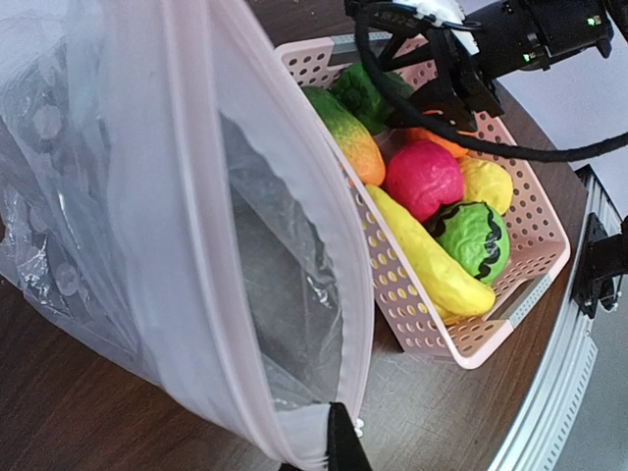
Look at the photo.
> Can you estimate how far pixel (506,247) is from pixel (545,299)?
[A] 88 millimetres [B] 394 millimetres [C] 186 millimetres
[C]
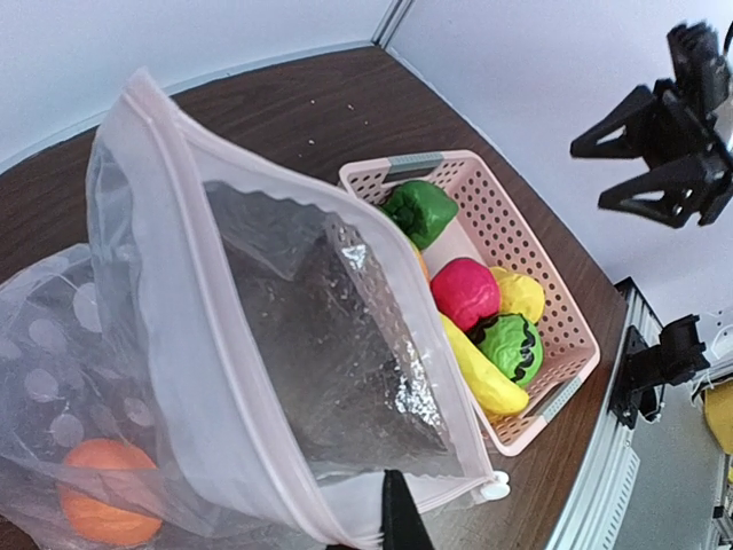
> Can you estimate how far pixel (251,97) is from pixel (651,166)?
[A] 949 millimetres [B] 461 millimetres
[B]
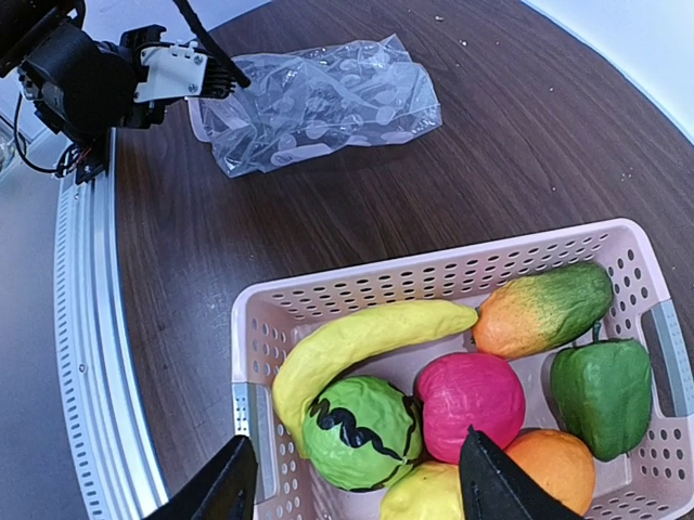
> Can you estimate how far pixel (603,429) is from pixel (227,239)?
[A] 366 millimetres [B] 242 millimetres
[A]
